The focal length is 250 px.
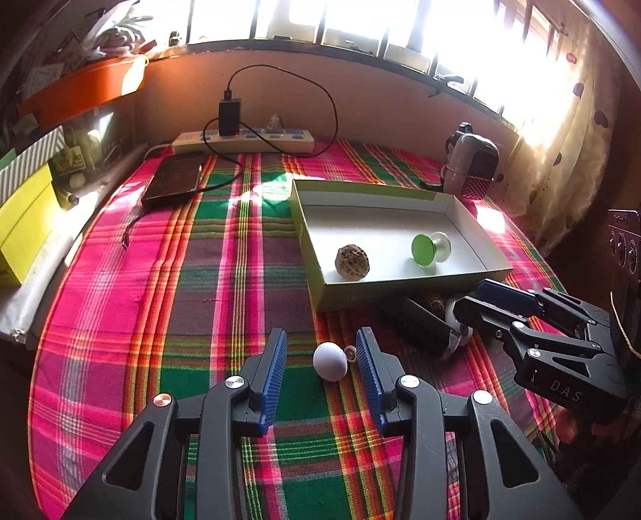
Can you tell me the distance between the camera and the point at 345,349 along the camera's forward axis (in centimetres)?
16.5

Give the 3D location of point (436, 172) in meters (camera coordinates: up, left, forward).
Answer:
(0.234, -0.271, 0.498)

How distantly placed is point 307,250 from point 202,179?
21.3 centimetres

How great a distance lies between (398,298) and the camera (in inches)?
7.08

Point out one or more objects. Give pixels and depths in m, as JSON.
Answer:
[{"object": "phone", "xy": [174, 180], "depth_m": 0.266}, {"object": "box", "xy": [321, 276], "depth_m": 0.169}, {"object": "small white knob", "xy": [329, 361], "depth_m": 0.142}, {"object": "plaid cloth", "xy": [160, 304], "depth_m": 0.166}]

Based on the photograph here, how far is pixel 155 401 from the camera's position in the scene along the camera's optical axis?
6.0 centimetres

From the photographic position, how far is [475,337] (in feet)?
0.645

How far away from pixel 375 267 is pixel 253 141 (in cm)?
30.5

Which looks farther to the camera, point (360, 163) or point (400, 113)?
point (400, 113)

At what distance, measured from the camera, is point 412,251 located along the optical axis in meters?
0.250

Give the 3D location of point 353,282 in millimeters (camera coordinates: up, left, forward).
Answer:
(-7, -23, 168)

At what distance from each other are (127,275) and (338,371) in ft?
0.649

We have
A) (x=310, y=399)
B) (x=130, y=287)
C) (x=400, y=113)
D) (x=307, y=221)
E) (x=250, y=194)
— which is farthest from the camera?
(x=400, y=113)

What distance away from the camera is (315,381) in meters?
0.153

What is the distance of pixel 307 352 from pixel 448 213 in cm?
29.9

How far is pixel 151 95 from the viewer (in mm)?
327

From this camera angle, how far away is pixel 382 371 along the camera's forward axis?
8.4cm

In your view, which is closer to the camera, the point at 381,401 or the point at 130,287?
the point at 381,401
